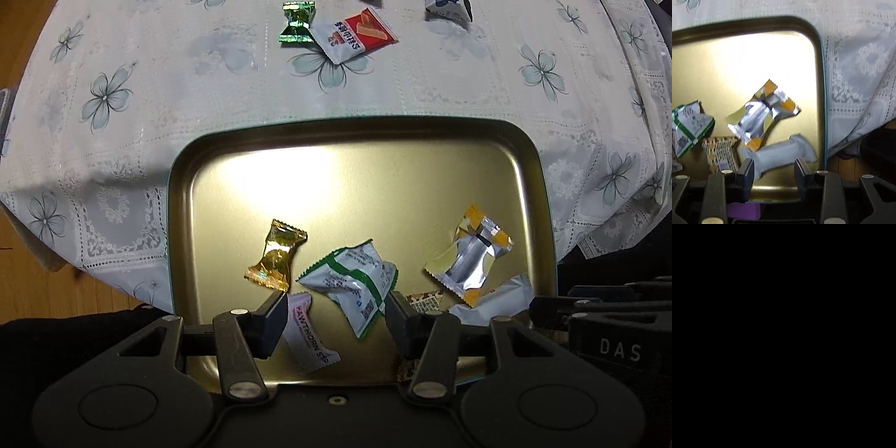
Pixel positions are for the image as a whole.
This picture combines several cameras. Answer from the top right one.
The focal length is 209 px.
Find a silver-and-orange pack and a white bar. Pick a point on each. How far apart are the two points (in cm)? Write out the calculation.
Silver-and-orange pack: pixel (762, 116), depth ≈ 23.3 cm
White bar: pixel (784, 153), depth ≈ 22.5 cm
Gap across the image ≈ 4.6 cm
Depth gap = 23.3 - 22.5 = 0.8 cm
Straight-line distance = sqrt(gap across the image^2 + depth gap^2) = sqrt(4.6^2 + 0.8^2) = 4.7 cm
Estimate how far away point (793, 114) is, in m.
0.239
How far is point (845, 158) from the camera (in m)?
0.525
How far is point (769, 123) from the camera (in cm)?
23.0
